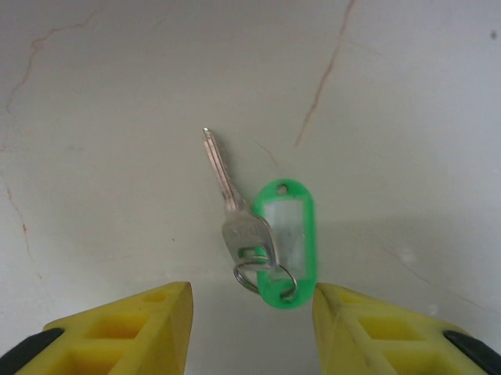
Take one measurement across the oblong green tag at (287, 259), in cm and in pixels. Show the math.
Real size ≈ 4.8 cm
Edges: (282, 179), (290, 307)
Apparent size = sqrt((290 - 282)^2 + (307 - 179)^2) = 128 px
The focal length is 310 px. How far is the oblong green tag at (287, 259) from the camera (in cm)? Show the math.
Depth = focal length * real size / apparent size = 310 * 4.8 / 128 = 11.6 cm
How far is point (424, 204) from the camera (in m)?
0.10
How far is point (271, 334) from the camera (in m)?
0.12
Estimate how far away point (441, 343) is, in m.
0.06
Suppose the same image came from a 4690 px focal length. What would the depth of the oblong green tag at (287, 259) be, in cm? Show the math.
Depth = focal length * real size / apparent size = 4690 * 4.8 / 128 = 175.9 cm
